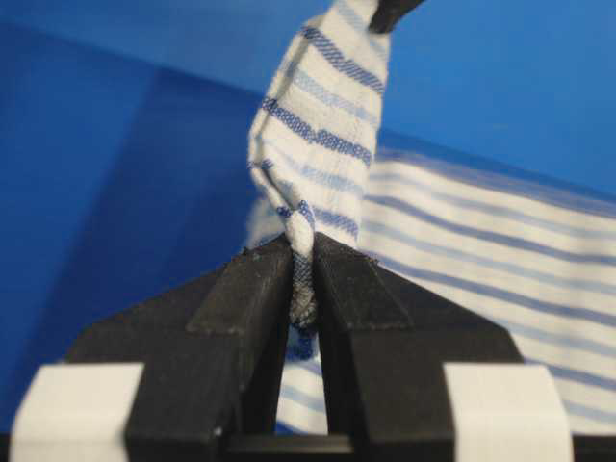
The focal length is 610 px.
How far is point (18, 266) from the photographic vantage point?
25.6 cm

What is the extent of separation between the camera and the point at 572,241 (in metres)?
0.278

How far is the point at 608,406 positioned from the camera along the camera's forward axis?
9.66 inches

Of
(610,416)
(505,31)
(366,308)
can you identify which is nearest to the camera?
(366,308)

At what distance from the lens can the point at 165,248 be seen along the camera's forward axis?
26.4 cm

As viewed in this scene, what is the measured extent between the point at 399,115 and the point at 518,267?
93 mm

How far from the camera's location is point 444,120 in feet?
0.998

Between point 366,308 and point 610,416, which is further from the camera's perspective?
point 610,416

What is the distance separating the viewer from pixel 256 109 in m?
0.299

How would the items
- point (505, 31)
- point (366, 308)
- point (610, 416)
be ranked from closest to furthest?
point (366, 308), point (610, 416), point (505, 31)

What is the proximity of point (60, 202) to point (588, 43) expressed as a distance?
11.20 inches

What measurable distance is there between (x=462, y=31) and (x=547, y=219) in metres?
0.117

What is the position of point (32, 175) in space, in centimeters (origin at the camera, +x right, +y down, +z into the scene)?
(-11.9, -2.3, 27.5)

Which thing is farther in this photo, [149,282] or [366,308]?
[149,282]

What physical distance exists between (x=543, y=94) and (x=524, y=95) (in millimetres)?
10

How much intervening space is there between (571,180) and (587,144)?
0.024m

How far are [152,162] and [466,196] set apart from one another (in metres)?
0.146

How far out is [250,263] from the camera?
119 millimetres

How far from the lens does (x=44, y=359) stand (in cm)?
24.0

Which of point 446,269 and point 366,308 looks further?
point 446,269

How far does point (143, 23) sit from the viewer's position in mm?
320

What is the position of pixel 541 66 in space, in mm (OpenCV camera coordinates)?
(129, -85, 323)

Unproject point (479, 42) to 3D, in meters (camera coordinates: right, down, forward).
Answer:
(0.098, -0.099, 0.328)
